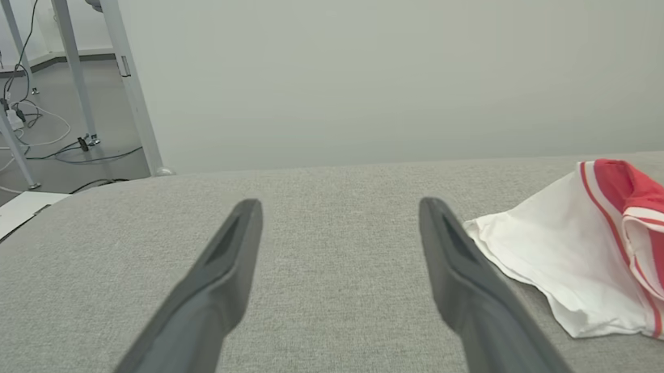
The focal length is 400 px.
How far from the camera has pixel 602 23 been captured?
23.96 inches

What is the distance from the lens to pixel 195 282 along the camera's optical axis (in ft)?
0.255

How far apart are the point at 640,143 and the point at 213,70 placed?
769mm

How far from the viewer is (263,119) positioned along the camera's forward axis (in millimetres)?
702

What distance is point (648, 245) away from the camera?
0.817 feet

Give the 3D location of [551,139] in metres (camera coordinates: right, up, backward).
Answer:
(0.396, 0.086, -0.713)

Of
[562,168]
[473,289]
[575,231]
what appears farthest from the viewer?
[562,168]

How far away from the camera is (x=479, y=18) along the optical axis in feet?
1.997

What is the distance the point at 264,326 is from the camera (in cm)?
26.5

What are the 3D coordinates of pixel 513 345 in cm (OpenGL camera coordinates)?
(3.0, -2.7, -6.6)

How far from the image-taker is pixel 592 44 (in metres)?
0.627

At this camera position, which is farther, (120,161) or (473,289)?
(120,161)

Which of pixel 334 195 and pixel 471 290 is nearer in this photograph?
pixel 471 290

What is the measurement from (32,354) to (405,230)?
0.292 meters

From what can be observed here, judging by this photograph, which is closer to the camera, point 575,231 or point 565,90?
point 575,231

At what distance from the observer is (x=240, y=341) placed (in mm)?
256

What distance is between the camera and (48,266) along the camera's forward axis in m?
0.341

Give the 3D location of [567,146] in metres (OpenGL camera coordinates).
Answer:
(0.426, 0.073, -0.717)

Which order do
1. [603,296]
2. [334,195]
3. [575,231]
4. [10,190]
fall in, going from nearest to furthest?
[603,296] → [575,231] → [334,195] → [10,190]

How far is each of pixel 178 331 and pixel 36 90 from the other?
2.911 metres

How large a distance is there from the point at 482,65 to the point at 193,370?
0.681 meters

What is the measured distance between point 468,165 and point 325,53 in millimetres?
309

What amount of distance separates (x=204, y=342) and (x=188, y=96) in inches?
26.83
